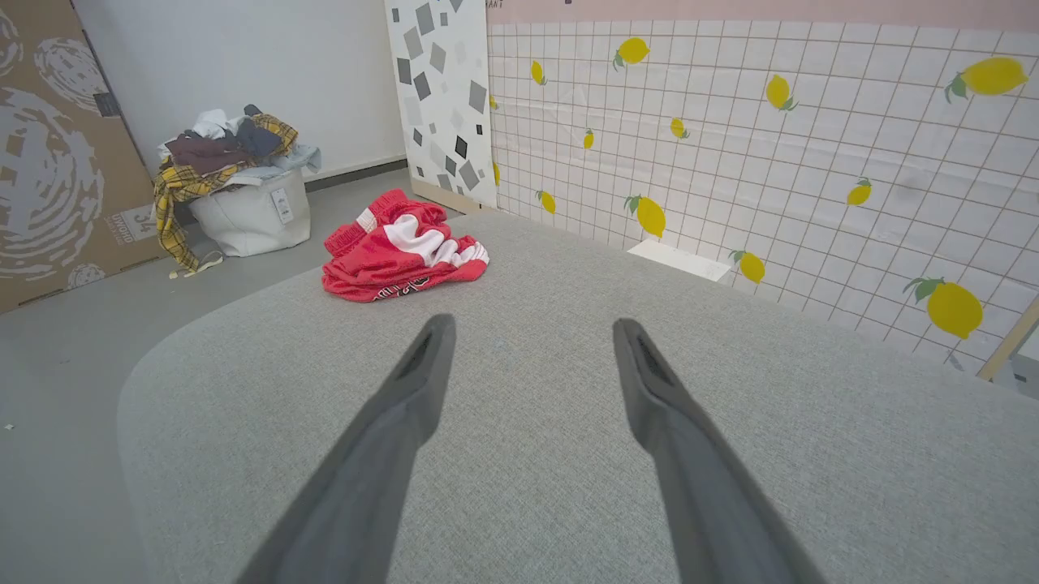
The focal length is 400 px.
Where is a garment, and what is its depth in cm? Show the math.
Location: (397, 255)
Edge pixels: (388, 191), (410, 293)
Apparent size = √((410 − 388)² + (293 − 191)²) = 104 px
Real size ≈ 11.2 cm
Distance = focal length × real size ÷ apparent size = 400 × 11.2 ÷ 104 = 43.1 cm
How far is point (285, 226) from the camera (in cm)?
133.6
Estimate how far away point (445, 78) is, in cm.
130.4
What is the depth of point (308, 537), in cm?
5.5
